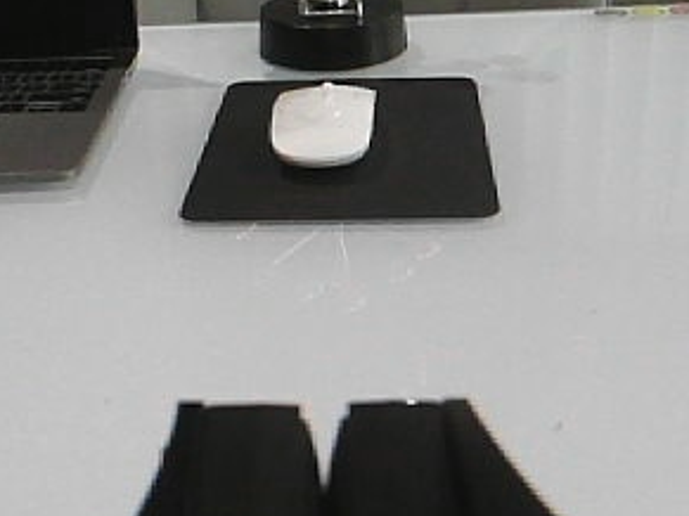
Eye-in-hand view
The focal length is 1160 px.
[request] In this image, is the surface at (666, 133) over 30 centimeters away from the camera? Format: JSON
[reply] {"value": true}
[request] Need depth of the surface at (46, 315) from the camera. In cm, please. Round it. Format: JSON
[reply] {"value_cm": 52}
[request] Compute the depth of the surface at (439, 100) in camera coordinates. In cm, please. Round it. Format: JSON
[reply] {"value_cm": 73}
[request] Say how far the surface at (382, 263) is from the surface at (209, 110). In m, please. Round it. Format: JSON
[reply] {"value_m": 0.23}
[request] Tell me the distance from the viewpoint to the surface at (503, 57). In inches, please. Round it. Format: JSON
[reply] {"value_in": 31}
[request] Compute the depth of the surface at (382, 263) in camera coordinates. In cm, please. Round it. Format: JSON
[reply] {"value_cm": 55}
